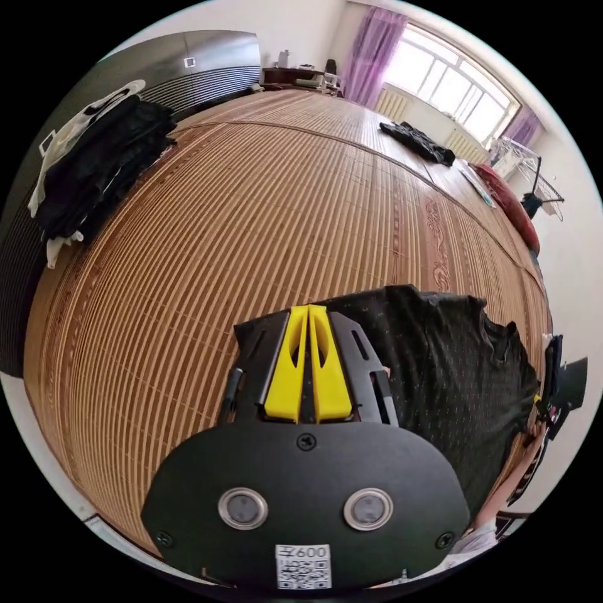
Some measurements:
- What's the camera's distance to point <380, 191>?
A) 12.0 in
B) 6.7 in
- A)
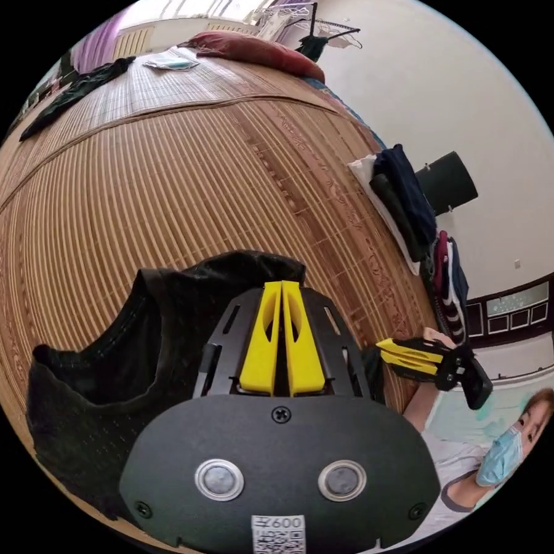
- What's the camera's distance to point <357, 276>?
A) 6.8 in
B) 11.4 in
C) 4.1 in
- B)
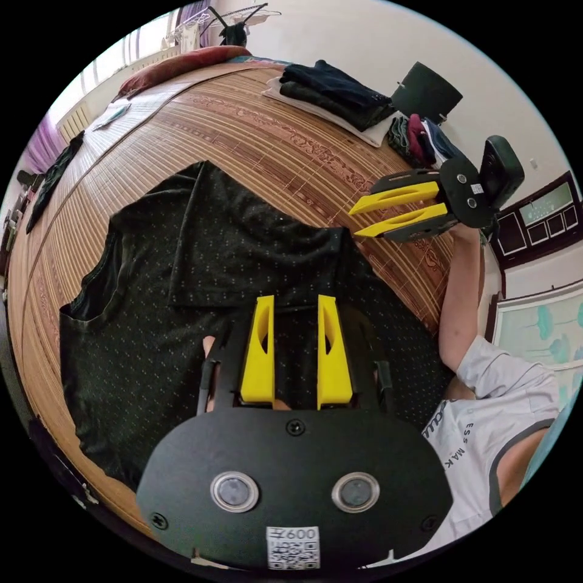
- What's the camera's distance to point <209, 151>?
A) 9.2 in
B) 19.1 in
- A)
